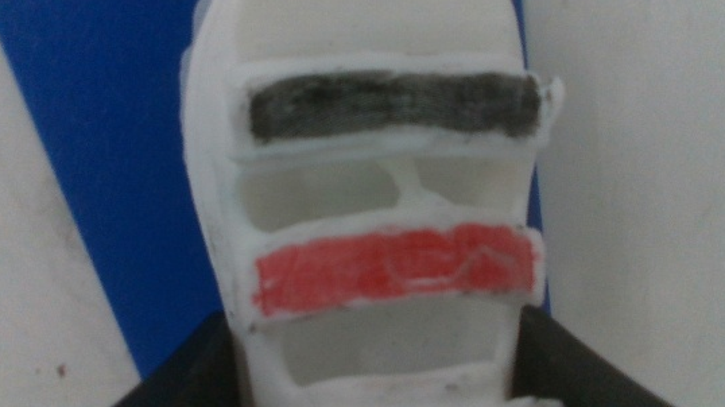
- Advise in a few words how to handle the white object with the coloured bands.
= Grip its sides gently.
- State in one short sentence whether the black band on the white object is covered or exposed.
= The black band is exposed.
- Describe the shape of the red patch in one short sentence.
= It is a long, slightly curved strip with blunt ends.
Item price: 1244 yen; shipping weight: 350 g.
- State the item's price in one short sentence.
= The item's price is 1244 yen.
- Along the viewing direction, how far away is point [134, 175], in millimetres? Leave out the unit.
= 127
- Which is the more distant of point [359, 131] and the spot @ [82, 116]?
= spot @ [82, 116]
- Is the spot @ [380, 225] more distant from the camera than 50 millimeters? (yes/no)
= Yes
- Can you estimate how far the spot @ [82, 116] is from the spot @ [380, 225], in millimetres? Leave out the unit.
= 69
